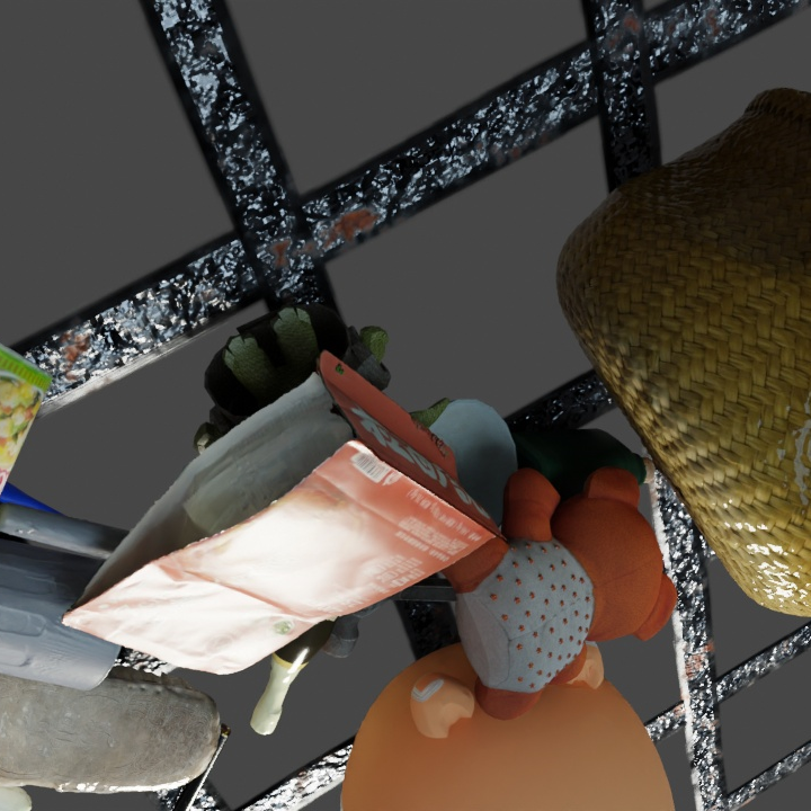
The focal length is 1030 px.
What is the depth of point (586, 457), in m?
0.777
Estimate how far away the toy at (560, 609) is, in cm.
72.5
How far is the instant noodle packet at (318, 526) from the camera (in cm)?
62.0
